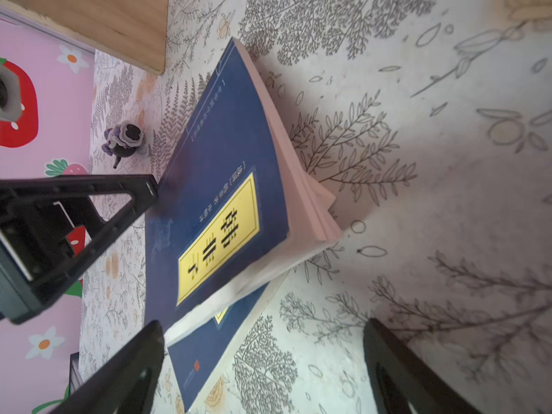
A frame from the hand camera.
What lateral correction lines the TCP up with the small dark figurine @ (124, 137)? Answer in a sentence.
Answer: It's 0.163 m to the left.
How far in front of the end effector tip, along its axis, is the small dark figurine @ (124, 137)? Tell me briefly.
Answer: Approx. 0.219 m.
Determine the vertical component, in the gripper camera image, of the small dark figurine @ (124, 137)'s offset from the gripper's pointing line. Answer in a sentence.
Answer: That's 0.028 m up, gripper frame.
